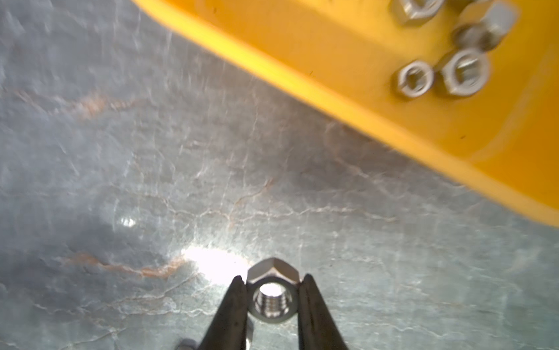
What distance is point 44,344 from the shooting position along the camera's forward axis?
6.22 inches

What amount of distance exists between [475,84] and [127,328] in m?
0.267

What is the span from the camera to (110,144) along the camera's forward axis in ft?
0.454

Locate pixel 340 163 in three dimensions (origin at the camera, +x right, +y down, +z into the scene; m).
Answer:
(0.039, -0.007, 0.146)

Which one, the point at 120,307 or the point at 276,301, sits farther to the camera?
the point at 120,307

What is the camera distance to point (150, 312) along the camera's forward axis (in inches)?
6.17

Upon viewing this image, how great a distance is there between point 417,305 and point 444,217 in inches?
2.36

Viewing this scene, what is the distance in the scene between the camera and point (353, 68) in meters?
0.134

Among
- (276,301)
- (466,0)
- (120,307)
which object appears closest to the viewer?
(276,301)

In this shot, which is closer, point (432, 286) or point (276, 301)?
point (276, 301)

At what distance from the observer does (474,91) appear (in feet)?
0.427

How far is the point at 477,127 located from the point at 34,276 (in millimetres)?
308

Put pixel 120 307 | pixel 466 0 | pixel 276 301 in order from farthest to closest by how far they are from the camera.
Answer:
pixel 120 307 > pixel 466 0 > pixel 276 301

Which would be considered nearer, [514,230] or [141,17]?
[141,17]

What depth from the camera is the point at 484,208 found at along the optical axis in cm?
15.4

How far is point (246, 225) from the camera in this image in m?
0.150

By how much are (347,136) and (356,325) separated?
0.402ft

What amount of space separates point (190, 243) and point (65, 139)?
0.335 ft

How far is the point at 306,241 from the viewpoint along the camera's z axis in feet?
0.501

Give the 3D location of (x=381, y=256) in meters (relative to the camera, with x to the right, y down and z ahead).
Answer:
(0.068, 0.050, 0.156)

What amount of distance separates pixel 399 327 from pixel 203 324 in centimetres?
13.7

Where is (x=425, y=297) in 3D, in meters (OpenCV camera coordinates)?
(0.100, 0.078, 0.162)

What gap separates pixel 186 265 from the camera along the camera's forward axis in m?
0.152
